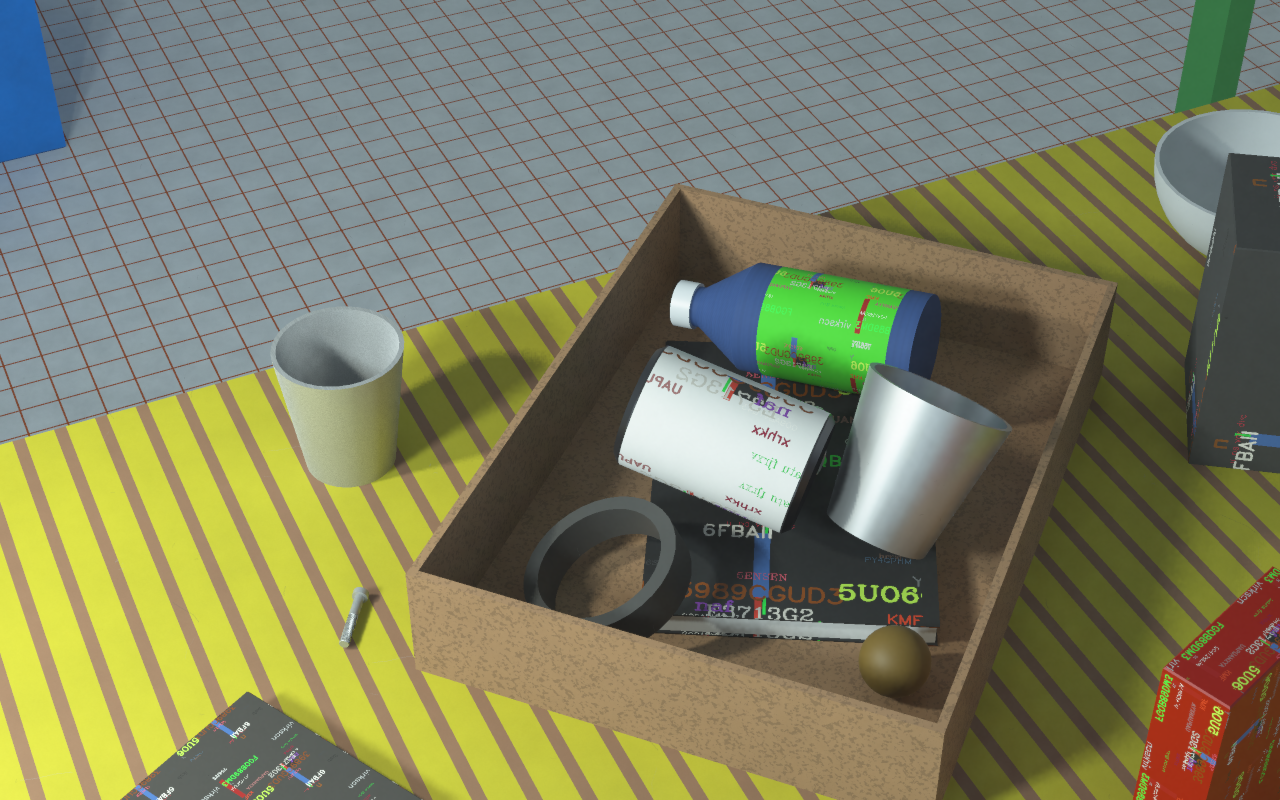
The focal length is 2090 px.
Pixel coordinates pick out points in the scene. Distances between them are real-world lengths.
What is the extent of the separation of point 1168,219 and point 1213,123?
0.093m

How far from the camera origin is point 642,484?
1289 millimetres

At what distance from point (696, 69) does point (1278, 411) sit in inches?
75.93

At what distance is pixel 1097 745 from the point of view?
1132mm

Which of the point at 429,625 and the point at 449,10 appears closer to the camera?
the point at 429,625

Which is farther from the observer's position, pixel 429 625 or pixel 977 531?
pixel 977 531

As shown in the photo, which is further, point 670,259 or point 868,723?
point 670,259

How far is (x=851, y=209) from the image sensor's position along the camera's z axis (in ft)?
4.974

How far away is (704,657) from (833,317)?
0.929 feet

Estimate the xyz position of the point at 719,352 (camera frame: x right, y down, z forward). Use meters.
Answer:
(0.052, -0.031, 1.361)

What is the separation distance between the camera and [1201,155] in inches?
59.29

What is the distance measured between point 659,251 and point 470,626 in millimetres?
358

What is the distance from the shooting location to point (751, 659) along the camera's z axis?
117.7 cm

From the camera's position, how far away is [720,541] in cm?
122.7

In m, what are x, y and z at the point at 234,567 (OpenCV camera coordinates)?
(-0.240, 0.099, 1.239)

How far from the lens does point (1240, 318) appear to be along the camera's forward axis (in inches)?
48.32

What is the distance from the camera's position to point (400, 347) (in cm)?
125.6
